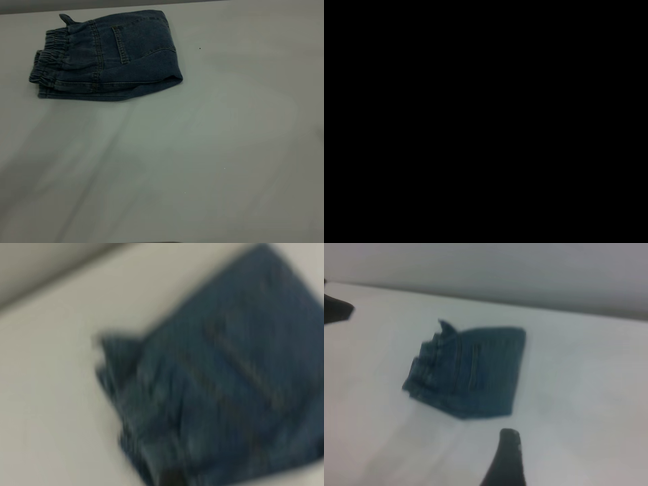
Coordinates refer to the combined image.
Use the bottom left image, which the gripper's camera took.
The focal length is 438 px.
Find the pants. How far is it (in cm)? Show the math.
Position in the image: (231, 386)
Edge pixels: (183, 304), (283, 471)
Apparent span = √((283 − 183)² + (471 − 304)²) = 195 px
Physical span ≈ 21.0 cm
Distance from the camera = focal length × physical span / apparent span = 438 × 21.0 / 195 = 47.2 cm
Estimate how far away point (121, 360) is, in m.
0.499
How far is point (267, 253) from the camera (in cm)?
48.7
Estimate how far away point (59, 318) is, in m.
0.541
